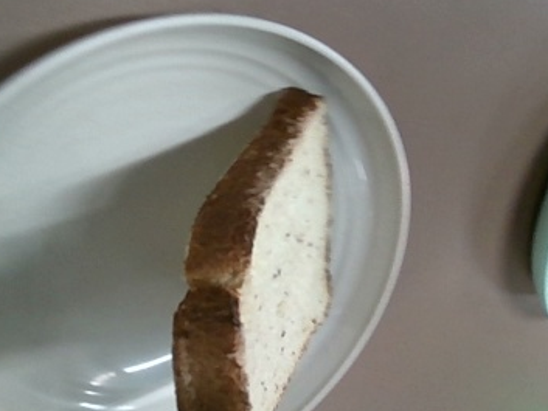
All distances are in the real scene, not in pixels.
Quick check: how far is the point at (340, 87) from the point at (166, 385)? The distance is about 5.5 in.
Which is the closer of the two, the point at (340, 87) or the point at (193, 284)? Should be the point at (193, 284).
Which is closer: the point at (280, 59), the point at (166, 385)? It's the point at (280, 59).
10 in — is the point at (236, 359) closer than that to the camera? Yes or no? Yes
Range to the point at (513, 231)? Close to 14.1 in.
Estimate how far the point at (193, 284) lies from the point at (255, 87) in the physical scene. About 4.1 in apart.
Where along the depth axis is the point at (255, 87), counting from the camera? The point at (255, 87) sits about 8.6 in away.
